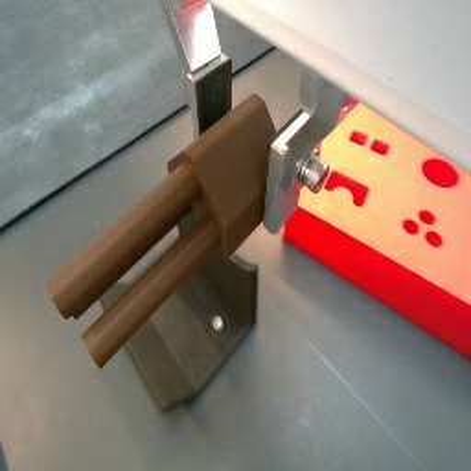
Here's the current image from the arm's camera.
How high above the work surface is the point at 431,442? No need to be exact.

Its height is 0 centimetres.

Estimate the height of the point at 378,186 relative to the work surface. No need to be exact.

Its height is 5 centimetres.

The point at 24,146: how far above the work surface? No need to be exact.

Its height is 4 centimetres.

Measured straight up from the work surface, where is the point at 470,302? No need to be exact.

Its height is 5 centimetres.

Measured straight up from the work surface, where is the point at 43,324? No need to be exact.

It's 0 centimetres up.

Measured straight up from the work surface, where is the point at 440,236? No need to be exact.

It's 5 centimetres up.

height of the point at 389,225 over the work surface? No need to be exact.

It's 5 centimetres up.

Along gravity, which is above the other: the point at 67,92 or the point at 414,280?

The point at 67,92 is higher.

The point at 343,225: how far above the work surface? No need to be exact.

It's 5 centimetres up.

